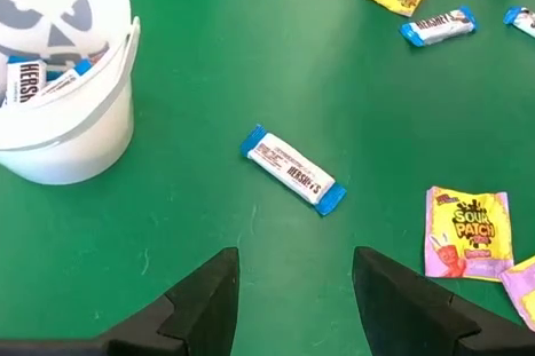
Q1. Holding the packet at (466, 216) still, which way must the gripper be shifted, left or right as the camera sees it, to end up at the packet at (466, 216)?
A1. right

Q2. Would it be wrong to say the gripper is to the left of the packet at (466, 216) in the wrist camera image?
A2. no

